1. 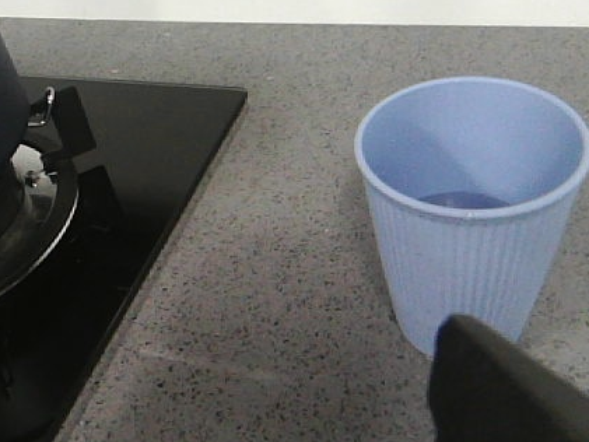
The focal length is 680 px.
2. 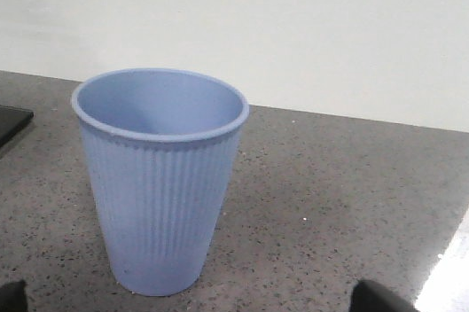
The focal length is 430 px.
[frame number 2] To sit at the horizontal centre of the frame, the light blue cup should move right.
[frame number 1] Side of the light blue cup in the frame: right.
